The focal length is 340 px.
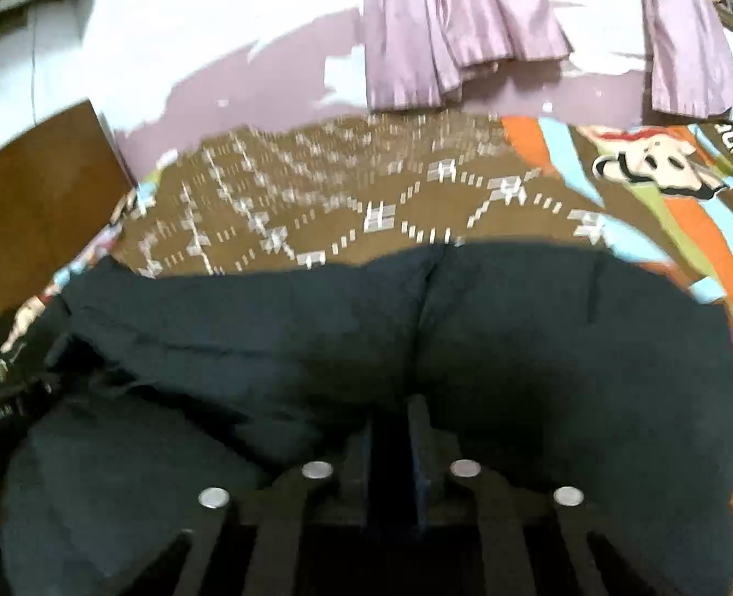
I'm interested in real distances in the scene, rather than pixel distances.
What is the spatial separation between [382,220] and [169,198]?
52.2 centimetres

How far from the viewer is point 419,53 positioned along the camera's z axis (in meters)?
0.602

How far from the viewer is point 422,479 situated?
0.072m

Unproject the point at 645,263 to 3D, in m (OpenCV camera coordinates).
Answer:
(0.182, -0.027, 0.163)

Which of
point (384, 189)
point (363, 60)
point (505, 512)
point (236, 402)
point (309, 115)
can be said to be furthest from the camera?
point (309, 115)

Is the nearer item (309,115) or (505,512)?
(505,512)

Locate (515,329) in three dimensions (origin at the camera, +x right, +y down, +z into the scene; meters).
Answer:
(0.059, 0.012, 0.124)

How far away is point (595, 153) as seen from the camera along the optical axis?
476 mm

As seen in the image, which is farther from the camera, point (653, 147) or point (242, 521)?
point (653, 147)

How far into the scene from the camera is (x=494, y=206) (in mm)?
230

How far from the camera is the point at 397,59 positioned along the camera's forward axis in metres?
0.641

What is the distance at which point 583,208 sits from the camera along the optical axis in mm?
204

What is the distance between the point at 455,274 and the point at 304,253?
15.1cm

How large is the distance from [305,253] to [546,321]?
20.2 cm

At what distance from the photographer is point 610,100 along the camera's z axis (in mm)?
590

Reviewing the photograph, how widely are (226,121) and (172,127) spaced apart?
0.229m

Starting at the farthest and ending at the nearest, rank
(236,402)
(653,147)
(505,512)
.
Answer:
1. (653,147)
2. (236,402)
3. (505,512)

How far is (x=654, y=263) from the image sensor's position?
16.3 centimetres

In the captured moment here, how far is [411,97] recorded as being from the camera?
691 mm

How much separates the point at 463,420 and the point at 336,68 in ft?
2.955

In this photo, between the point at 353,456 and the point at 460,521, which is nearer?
the point at 460,521

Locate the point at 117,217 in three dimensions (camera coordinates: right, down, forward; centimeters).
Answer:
(-71.4, -24.0, 74.5)

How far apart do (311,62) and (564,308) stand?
903 millimetres
